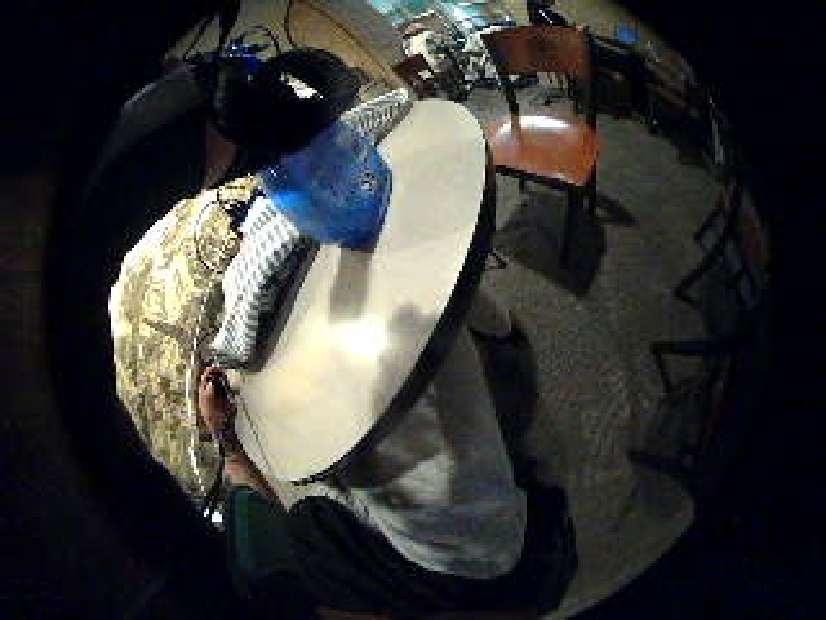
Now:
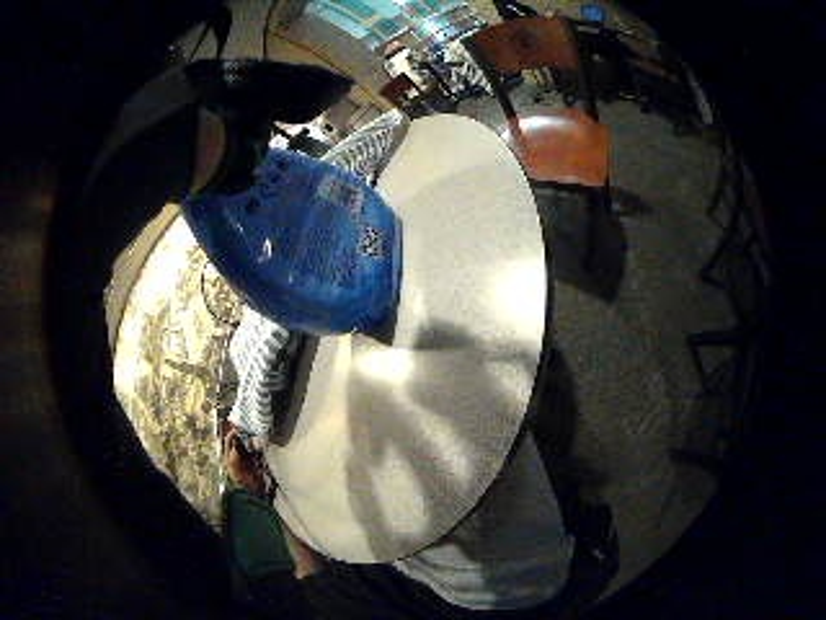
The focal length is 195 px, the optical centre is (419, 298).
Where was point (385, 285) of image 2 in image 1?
[374, 212]
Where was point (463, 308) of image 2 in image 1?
[427, 230]
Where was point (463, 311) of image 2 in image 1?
[427, 232]
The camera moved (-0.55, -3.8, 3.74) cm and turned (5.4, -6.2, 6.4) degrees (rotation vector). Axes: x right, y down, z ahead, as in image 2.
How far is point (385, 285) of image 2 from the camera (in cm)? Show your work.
In image 1: (374, 212)
Lens distortion: small
Without the rotation = (374, 212) rotated by (-5.4, 6.2, -6.4) degrees = (389, 239)
Disparity in y = 239 - 285 = -46 px
Pixels from centre = 239 - 298 = -59 px
Depth = (focal length · move down - pixels from centre · move ahead) / disparity = (195 · (-3.8) - (-59) · 3.74) / (-46) = (-741 - (-220.66)) / (-46) = -520.34 / (-46) = 11.3 cm
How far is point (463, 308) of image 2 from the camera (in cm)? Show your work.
In image 1: (427, 230)
Lens distortion: small
Without the rotation = (427, 230) rotated by (-5.4, 6.2, -6.4) degrees = (441, 248)
Disparity in y = 248 - 308 = -60 px
Pixels from centre = 248 - 298 = -50 px
Depth = (focal length · move down - pixels from centre · move ahead) / disparity = (195 · (-3.8) - (-50) · 3.74) / (-60) = (-741 - (-187)) / (-60) = -554 / (-60) = 9.2 cm
